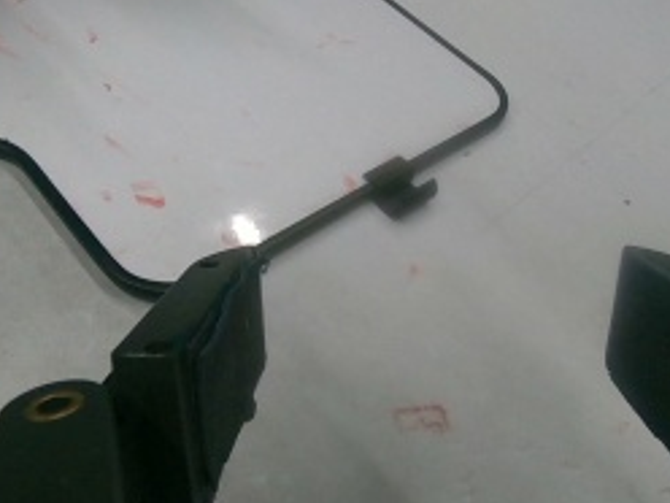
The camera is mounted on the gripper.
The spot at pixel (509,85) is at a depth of 24 cm.
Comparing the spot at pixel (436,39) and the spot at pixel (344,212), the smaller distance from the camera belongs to the spot at pixel (344,212).
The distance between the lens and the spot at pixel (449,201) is 19 cm.
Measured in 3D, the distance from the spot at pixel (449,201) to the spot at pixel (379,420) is 8 cm.
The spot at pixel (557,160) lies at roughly 21 cm from the camera.
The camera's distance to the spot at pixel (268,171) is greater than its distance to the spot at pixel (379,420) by 4 cm.
